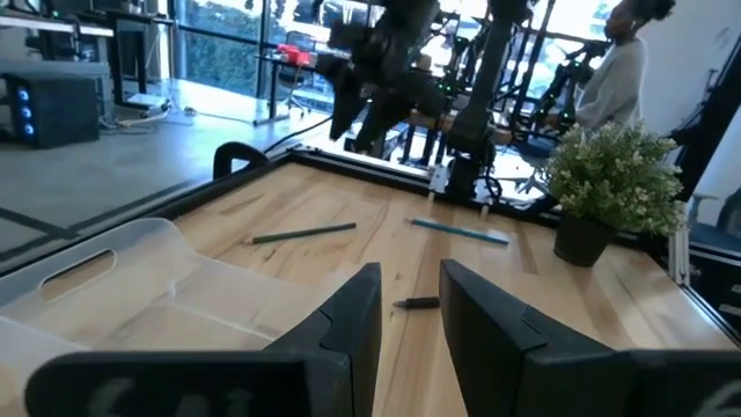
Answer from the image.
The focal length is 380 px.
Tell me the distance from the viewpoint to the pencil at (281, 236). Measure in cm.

49.8

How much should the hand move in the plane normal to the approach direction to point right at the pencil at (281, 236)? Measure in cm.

13.4 left, 14.5 down

